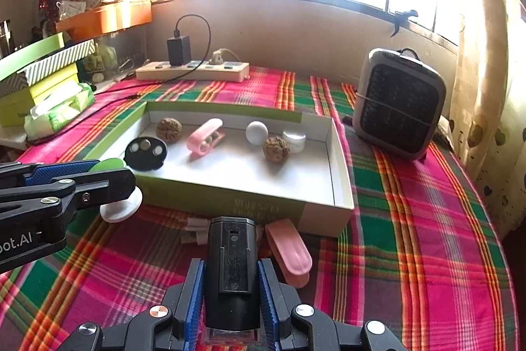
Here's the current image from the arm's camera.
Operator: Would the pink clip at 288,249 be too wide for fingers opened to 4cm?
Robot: No.
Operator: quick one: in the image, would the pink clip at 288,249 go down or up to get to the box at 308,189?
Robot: Up.
